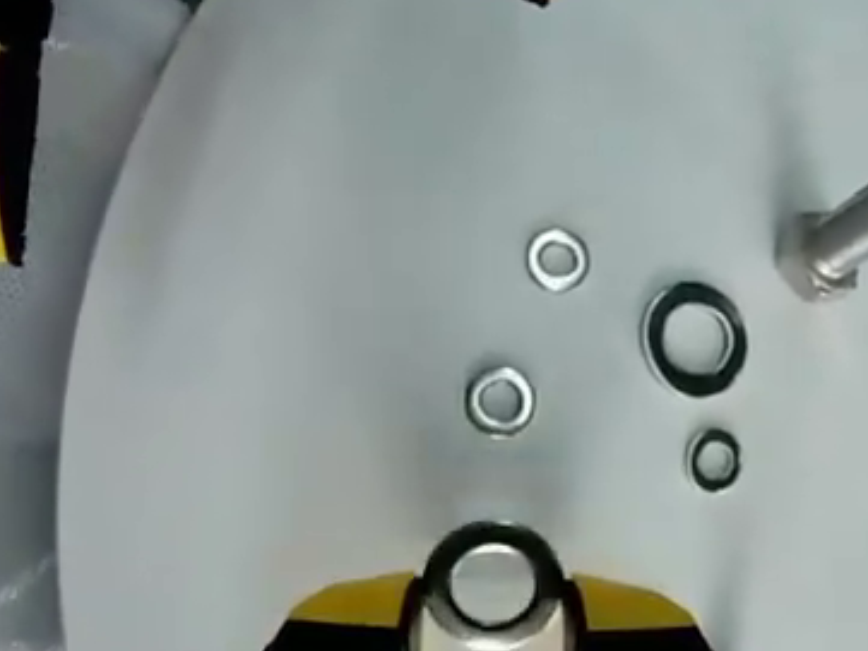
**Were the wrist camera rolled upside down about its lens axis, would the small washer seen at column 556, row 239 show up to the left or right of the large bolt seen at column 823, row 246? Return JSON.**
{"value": "right"}

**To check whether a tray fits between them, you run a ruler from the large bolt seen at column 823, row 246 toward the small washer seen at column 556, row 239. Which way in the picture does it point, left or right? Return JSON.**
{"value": "left"}

